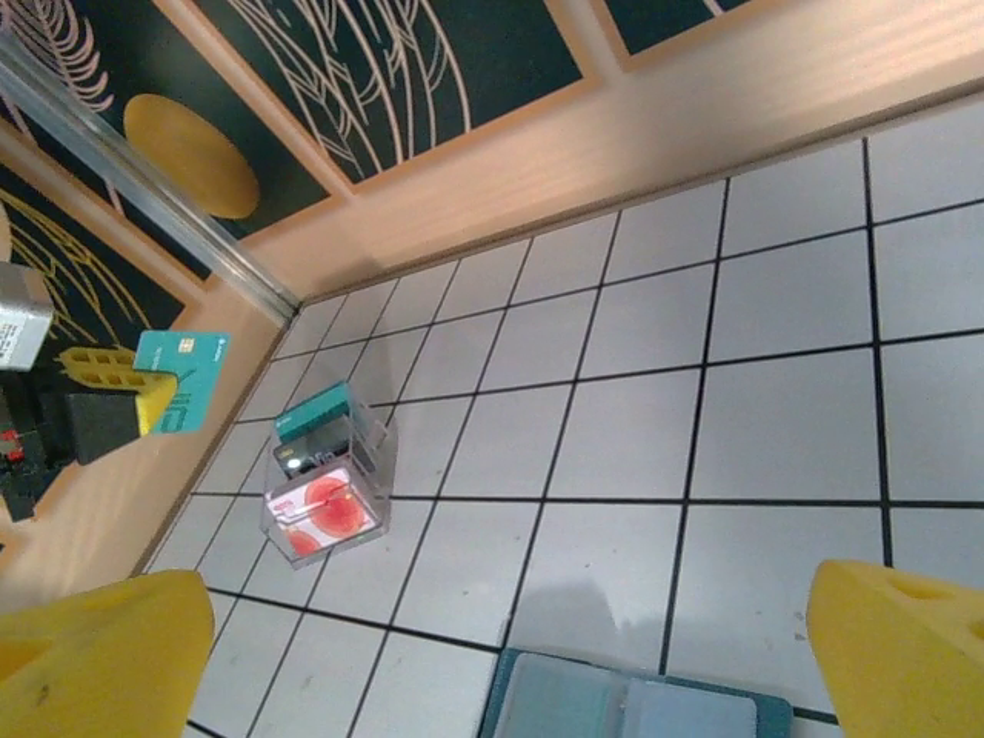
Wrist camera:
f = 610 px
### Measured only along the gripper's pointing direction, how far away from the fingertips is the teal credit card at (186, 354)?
I'd say 28.0 centimeters.

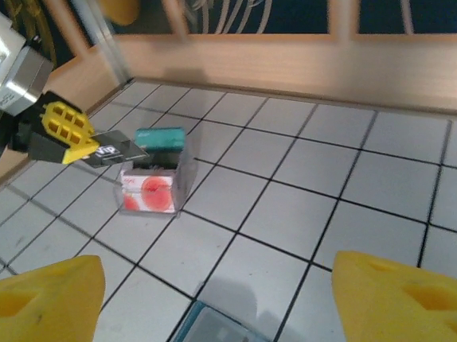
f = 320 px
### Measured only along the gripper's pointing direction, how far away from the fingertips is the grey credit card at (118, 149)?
I'd say 23.7 centimeters.

